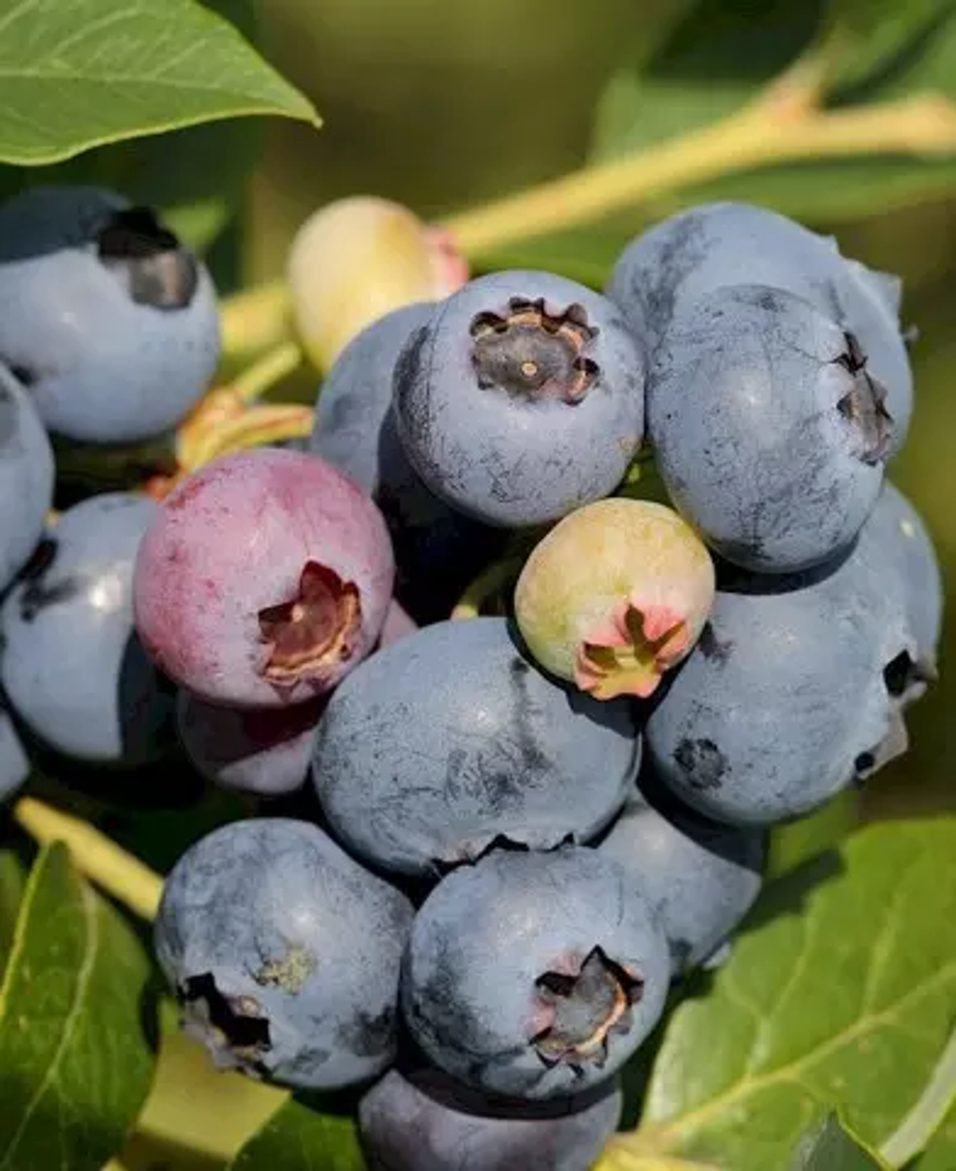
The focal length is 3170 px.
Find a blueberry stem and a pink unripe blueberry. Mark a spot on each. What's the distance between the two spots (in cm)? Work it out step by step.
Blueberry stem: pixel (93, 855), depth ≈ 17.8 cm
Pink unripe blueberry: pixel (264, 579), depth ≈ 15.4 cm
Offset across the image ≈ 1.9 cm
Depth offset = 17.8 − 15.4 = 2.4 cm
Total distance = √(offset across the image² + depth offset²) = √(1.9² + 2.4²) = 3.1 cm
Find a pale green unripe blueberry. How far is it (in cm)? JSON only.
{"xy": [615, 596], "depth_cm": 15.0}
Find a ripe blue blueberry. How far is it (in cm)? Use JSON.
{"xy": [467, 752], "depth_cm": 15.2}
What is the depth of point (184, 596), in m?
0.154
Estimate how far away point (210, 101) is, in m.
0.167
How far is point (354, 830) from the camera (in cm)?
15.6
